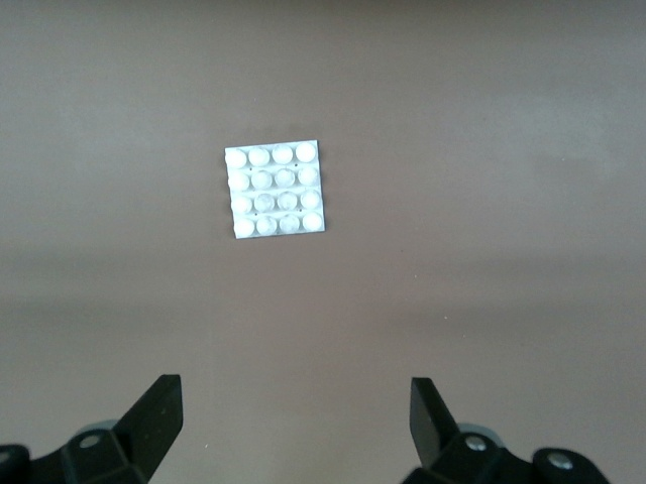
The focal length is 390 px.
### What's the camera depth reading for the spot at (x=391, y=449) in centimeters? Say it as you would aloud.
Sixty-two centimetres

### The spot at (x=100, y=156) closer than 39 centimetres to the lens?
No

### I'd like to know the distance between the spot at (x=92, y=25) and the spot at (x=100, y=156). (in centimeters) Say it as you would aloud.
Seventeen centimetres

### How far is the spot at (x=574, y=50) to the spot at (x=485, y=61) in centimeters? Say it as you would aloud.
Twelve centimetres

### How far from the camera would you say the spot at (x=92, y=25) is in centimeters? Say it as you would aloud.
Fifty-two centimetres

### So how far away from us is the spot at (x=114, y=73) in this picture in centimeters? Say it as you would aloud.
Fifty-three centimetres

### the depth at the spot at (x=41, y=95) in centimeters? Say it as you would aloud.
Fifty-three centimetres

